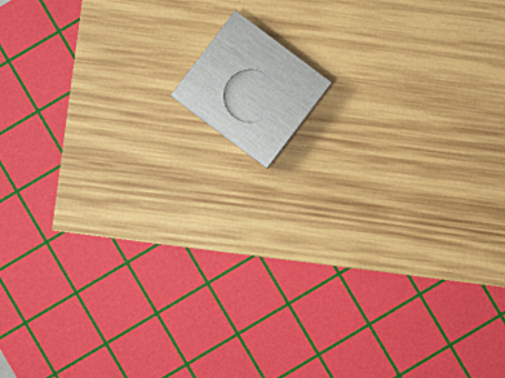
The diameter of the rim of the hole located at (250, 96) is 37 mm.
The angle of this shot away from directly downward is 4°.
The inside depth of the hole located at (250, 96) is 3 mm.
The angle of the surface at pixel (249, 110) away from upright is 90°.
